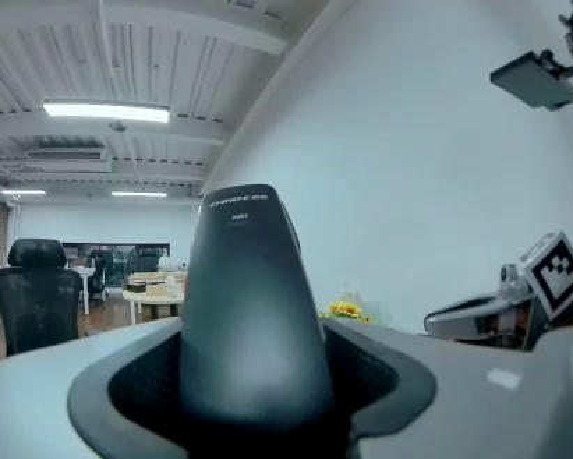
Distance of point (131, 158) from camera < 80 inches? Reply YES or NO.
NO
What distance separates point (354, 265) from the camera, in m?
1.109
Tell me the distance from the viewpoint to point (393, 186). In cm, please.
91.3
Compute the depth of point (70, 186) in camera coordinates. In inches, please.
123.9
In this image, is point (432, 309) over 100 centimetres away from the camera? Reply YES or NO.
NO
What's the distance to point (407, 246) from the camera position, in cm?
85.6
